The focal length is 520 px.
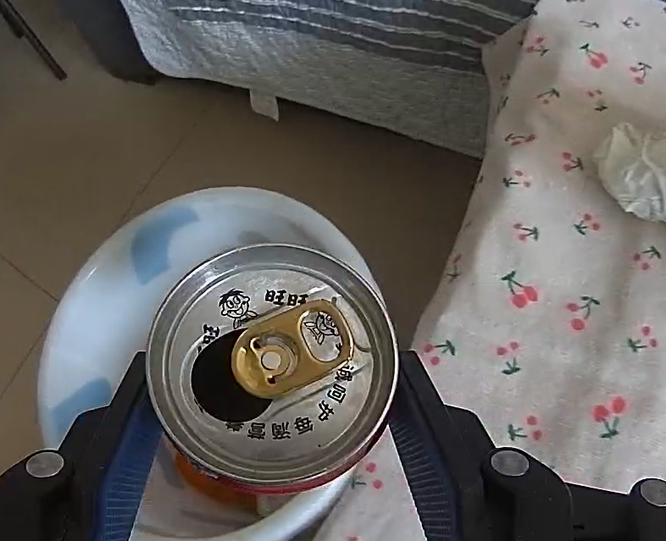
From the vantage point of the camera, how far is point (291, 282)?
0.356 ft

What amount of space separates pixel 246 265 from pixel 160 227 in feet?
0.625

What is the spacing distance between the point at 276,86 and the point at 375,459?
50.0cm

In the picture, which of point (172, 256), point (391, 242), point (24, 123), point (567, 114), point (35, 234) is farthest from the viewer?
point (24, 123)

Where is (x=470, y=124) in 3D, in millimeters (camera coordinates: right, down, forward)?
(138, -141, 490)

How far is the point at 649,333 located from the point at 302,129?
22.89 inches

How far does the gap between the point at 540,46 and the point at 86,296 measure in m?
0.303

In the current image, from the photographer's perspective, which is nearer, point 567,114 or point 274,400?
point 274,400

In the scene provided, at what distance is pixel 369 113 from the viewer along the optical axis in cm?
55.2

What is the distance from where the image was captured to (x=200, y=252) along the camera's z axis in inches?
12.14

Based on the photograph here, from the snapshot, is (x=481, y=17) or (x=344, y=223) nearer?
(x=481, y=17)

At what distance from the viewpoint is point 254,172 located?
688 millimetres

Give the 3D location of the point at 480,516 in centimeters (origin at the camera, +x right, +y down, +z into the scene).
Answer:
(2.3, 3.7, 7.0)

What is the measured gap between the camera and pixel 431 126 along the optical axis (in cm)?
52.1

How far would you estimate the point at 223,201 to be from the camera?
0.271m

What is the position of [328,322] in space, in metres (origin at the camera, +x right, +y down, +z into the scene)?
(-0.001, 0.010, 0.104)

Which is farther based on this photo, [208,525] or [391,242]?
[391,242]

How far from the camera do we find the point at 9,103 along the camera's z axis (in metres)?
0.942

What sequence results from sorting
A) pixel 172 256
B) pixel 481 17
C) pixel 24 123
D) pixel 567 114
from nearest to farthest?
1. pixel 567 114
2. pixel 172 256
3. pixel 481 17
4. pixel 24 123

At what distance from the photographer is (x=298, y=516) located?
0.190 meters

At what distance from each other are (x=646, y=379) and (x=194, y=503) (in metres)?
0.259

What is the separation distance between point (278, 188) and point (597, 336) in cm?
51.7

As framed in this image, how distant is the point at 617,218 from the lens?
218mm
